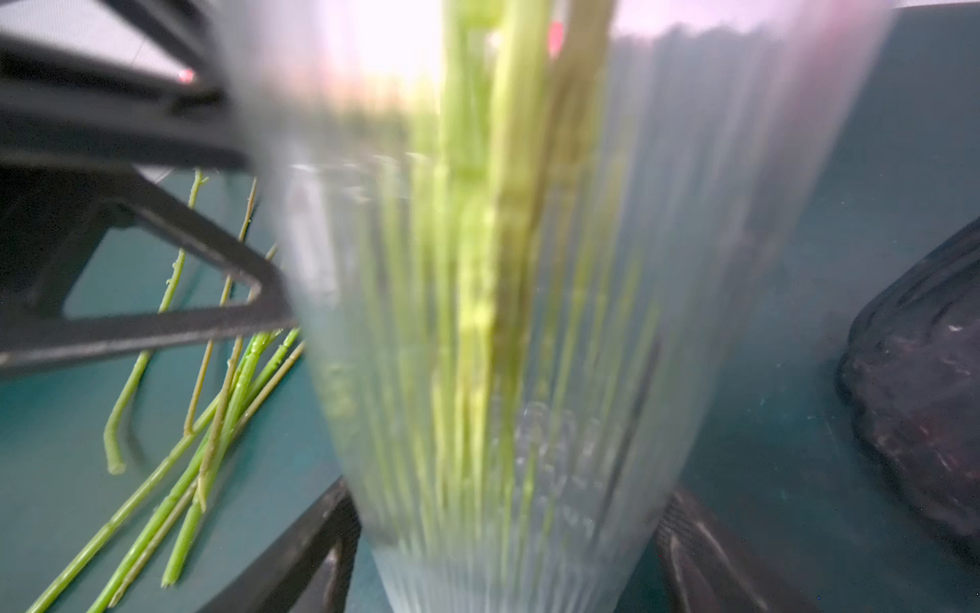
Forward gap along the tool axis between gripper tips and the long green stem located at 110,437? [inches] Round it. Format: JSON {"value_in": 4}
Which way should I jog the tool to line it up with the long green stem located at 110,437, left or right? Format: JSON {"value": "left"}
